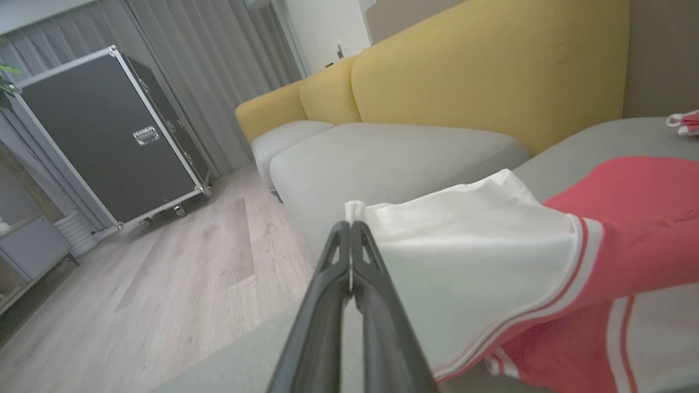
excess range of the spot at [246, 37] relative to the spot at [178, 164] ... 0.86 metres
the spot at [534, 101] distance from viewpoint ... 0.63 metres
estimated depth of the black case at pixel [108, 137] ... 1.88 metres
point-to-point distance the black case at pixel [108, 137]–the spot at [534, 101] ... 2.55 metres
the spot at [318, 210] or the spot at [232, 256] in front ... the spot at [318, 210]
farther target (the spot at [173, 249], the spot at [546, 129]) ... the spot at [173, 249]
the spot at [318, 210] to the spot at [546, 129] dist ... 0.60 metres
